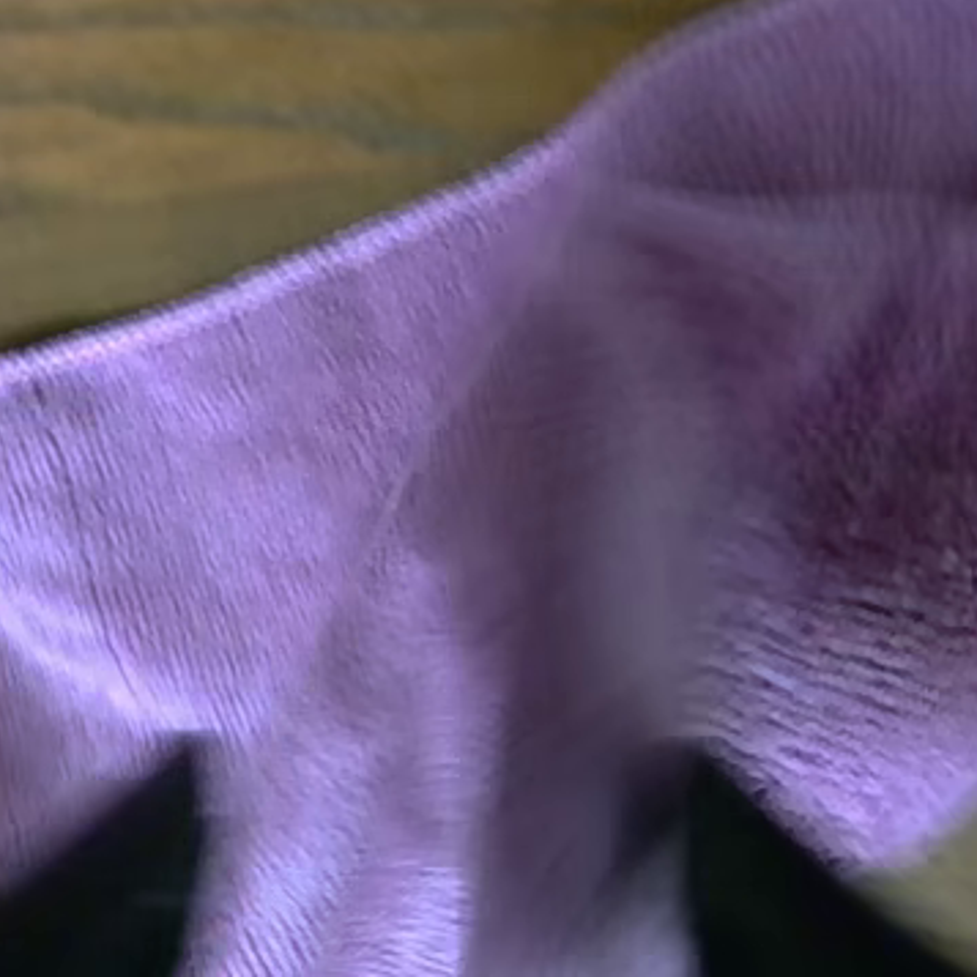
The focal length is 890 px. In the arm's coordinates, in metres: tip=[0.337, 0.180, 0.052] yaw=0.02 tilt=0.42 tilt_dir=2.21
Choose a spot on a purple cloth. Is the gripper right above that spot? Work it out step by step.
Purple cloth: at (764, 441)
Going straight down, the gripper lands at: (527, 655)
Gap right in the picture ~ 0.038 m
Gap up in the picture ~ 0.037 m
Picture right, in the arm's axes = (cos(yaw), sin(yaw)) = (cos(0.02), sin(0.02)) = (1.000, 0.020)
Picture up, in the arm's axes = (-sin(yaw), cos(yaw)) = (-0.020, 1.000)
Move = gap right * picture right + gap up * picture up = 0.038 * (1.000, 0.020) + 0.037 * (-0.020, 1.000) = (0.037, 0.038) m
Target = tip + move = (0.337, 0.180) + (0.037, 0.038) = (0.374, 0.218) m
Length of the move = sqrt(0.037**2 + 0.038**2) = 0.053 m
Lined up (within 0.02 m)? 0.053 >= 0.02, so no
